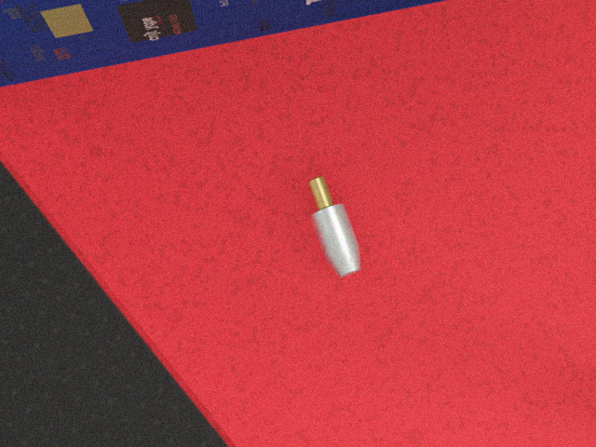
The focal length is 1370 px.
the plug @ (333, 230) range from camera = 42.2 cm
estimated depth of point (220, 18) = 41.6 cm
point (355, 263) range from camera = 42.3 cm
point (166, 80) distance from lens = 44.1 cm
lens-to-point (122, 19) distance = 39.8 cm
